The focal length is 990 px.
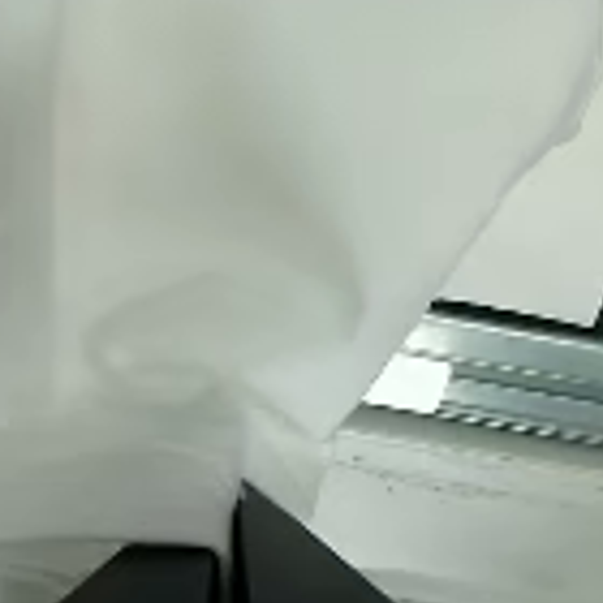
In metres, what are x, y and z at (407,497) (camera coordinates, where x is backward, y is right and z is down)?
(-0.371, 0.040, 0.074)

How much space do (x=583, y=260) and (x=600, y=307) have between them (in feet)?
0.114

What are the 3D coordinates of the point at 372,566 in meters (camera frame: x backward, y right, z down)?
(-0.382, 0.028, 0.103)

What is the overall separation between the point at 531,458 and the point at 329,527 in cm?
7.9

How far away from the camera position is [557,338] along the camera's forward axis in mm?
347

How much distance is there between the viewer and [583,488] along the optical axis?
1.216ft

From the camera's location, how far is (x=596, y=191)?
1.002ft

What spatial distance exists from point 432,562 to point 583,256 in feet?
0.451

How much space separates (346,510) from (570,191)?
144mm

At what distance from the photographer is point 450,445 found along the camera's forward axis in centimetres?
36.3

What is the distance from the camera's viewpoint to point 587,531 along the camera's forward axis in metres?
0.378

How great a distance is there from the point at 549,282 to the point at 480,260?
2.3 centimetres

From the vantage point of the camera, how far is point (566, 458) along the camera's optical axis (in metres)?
0.366

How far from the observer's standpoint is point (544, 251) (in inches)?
12.40

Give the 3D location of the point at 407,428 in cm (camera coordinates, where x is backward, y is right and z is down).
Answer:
(-36.0, 3.8, 4.6)

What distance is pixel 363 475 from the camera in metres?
0.367

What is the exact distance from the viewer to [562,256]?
0.315 metres

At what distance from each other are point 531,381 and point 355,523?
0.279 feet
